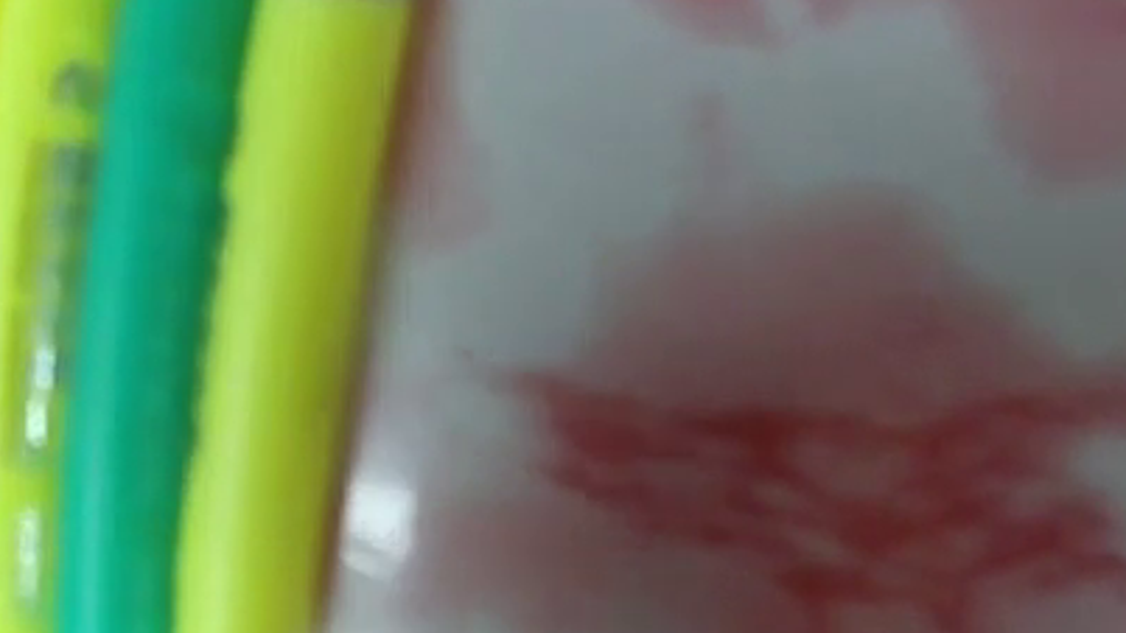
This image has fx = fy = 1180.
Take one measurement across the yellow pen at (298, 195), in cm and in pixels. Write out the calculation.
Actual span ≈ 1.5 cm
Edge pixels: (229, 183), (375, 209)
Apparent span = √((375 − 229)² + (209 − 183)²) = 148 px
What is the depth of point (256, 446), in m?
0.112
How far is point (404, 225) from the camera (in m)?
0.120
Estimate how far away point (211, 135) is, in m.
0.110
